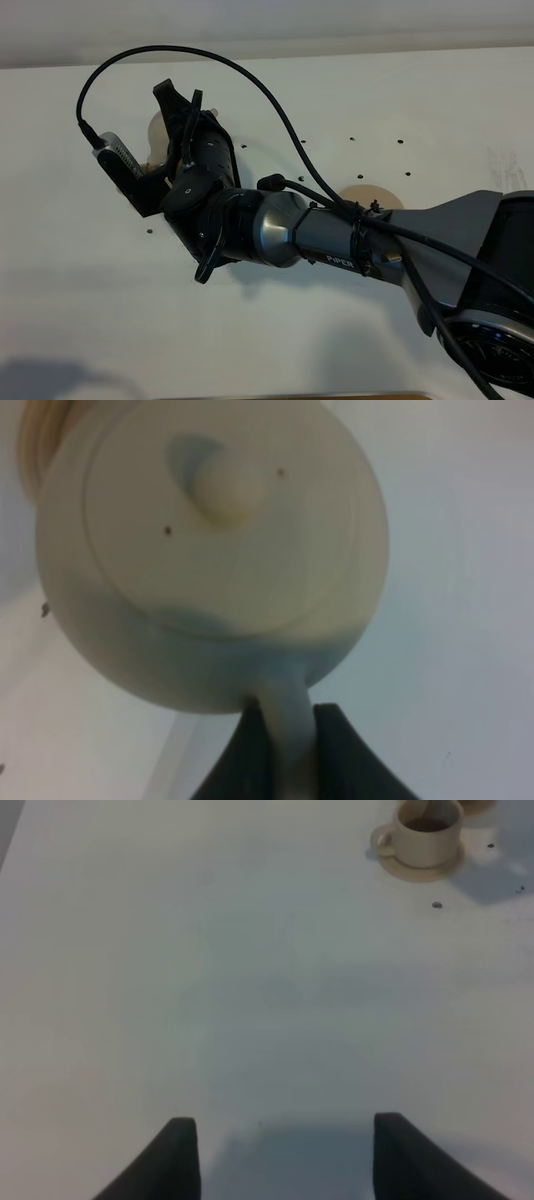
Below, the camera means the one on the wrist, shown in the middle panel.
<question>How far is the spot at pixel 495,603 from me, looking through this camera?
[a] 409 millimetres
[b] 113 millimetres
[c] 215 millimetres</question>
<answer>[a]</answer>
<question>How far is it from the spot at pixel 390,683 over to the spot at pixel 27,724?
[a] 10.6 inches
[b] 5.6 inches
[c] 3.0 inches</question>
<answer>[a]</answer>
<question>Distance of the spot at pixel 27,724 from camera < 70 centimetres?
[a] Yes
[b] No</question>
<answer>[a]</answer>
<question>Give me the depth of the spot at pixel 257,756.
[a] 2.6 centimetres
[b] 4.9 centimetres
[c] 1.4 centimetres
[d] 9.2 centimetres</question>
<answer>[d]</answer>
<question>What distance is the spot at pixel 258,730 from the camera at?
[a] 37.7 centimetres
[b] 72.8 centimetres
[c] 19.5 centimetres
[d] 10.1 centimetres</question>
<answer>[d]</answer>
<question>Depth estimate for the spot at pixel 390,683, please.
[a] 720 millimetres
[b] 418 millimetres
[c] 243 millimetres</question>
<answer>[b]</answer>
